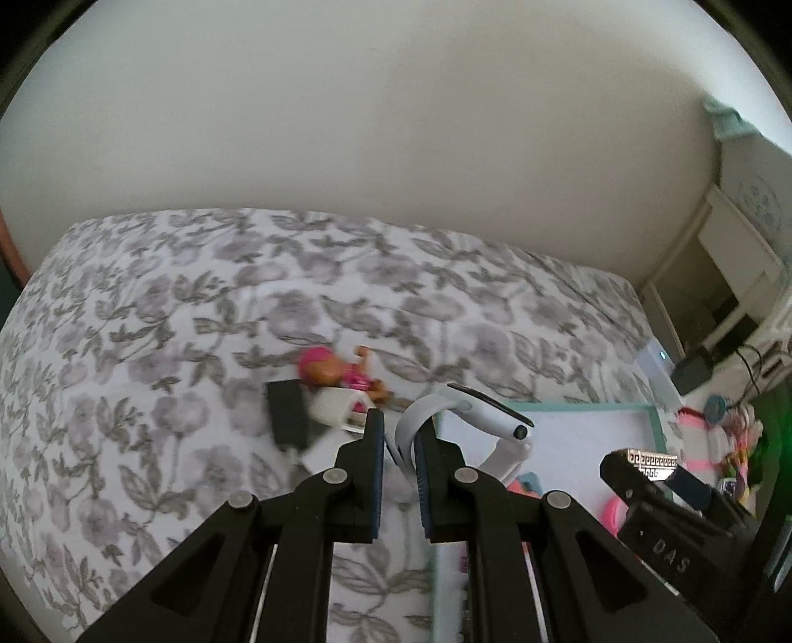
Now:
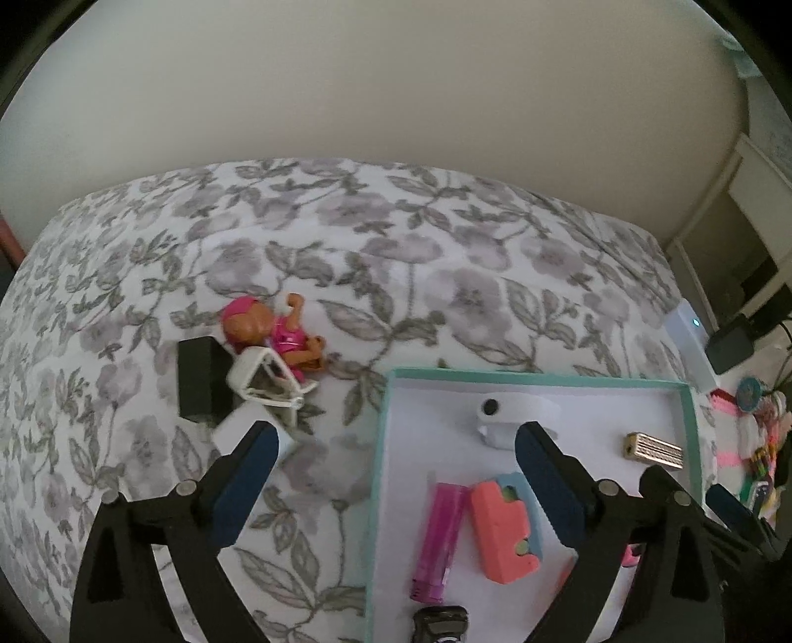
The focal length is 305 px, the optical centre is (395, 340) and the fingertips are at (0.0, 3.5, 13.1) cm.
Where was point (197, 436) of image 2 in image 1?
[279, 461]
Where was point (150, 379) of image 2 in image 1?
[219, 412]
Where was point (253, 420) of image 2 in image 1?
[339, 441]
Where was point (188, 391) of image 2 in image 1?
[288, 423]
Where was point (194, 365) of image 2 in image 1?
[285, 402]
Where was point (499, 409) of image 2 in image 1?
[527, 433]
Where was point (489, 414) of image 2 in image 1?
[519, 438]
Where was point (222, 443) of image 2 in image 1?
[313, 464]
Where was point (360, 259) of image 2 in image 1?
[403, 316]
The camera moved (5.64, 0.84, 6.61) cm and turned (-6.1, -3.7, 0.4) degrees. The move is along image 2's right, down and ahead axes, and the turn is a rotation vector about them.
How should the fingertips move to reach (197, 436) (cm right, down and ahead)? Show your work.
In image 1: (279, 461)
Lens distortion: too large to triangulate
Estimated depth ≈ 17.5 cm
Right of the camera ≈ -14.0 cm
Down from the camera ≈ 6.8 cm
Offset = (right, down, depth) − fingertips = (-14.0, 6.8, 17.5) − (0.0, 3.5, 13.1) = (-14.0, 3.3, 4.4) cm
If I closed now, would that point be between the fingertips? no
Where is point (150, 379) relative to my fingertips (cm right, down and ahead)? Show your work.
In image 1: (219, 412)
Lens distortion: too large to triangulate
Estimated depth ≈ 18.8 cm
Right of the camera ≈ -20.0 cm
Down from the camera ≈ 3.2 cm
Offset = (right, down, depth) − fingertips = (-20.0, 3.2, 18.8) − (0.0, 3.5, 13.1) = (-20.0, -0.3, 5.7) cm
If I closed now, would that point be between the fingertips? no
